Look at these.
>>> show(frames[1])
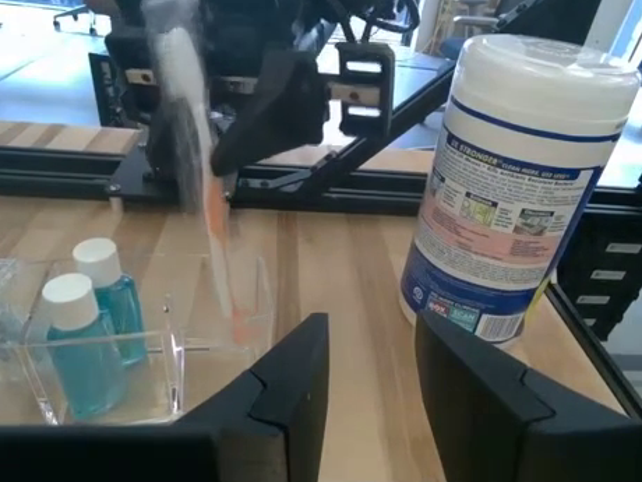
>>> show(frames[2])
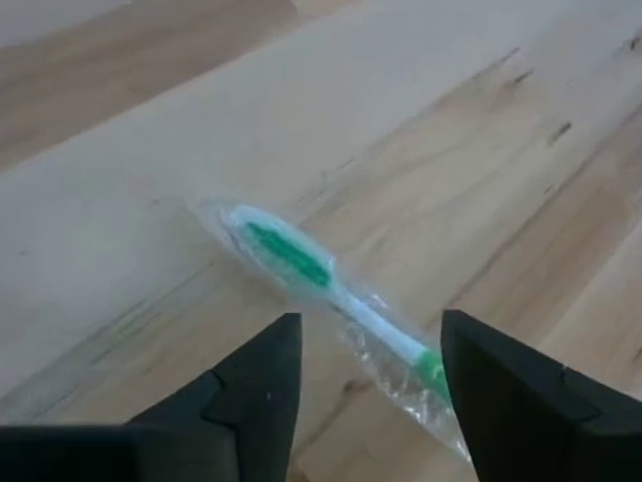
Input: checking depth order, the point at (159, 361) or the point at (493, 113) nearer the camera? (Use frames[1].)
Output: The point at (493, 113) is nearer the lens.
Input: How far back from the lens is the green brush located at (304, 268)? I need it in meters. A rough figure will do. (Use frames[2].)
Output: Its depth is about 0.13 m.
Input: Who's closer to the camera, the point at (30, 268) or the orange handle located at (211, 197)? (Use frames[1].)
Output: That's the orange handle located at (211, 197).
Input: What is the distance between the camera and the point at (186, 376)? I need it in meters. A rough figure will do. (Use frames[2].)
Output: 0.11 m from the camera.
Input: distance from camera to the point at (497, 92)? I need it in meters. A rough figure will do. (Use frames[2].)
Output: Estimated at 0.17 m.
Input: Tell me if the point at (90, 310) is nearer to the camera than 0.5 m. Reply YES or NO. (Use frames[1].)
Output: YES
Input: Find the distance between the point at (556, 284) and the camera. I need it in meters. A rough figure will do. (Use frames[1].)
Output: It's roughly 0.43 m from the lens.
